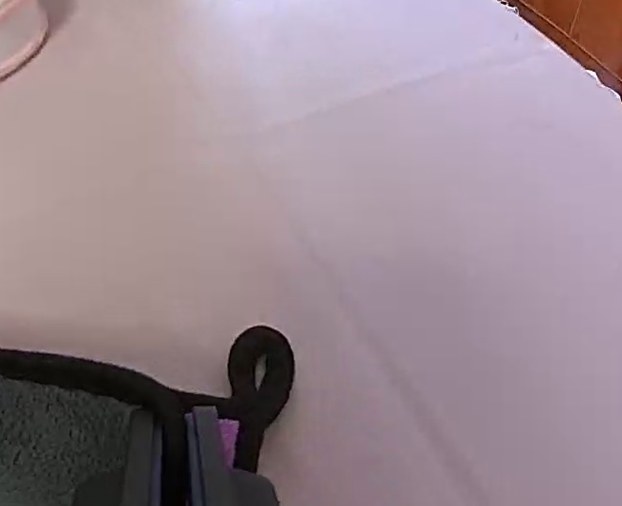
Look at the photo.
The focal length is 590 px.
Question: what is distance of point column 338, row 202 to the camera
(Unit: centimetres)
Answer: approx. 22.7 centimetres

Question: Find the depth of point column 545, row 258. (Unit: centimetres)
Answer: approx. 22.2 centimetres

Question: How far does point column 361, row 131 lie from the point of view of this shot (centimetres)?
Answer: approx. 25.4 centimetres

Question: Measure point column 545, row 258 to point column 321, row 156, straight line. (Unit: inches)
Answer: approx. 4.0 inches

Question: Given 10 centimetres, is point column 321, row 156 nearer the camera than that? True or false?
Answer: false

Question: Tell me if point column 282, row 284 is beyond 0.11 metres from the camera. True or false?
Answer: true

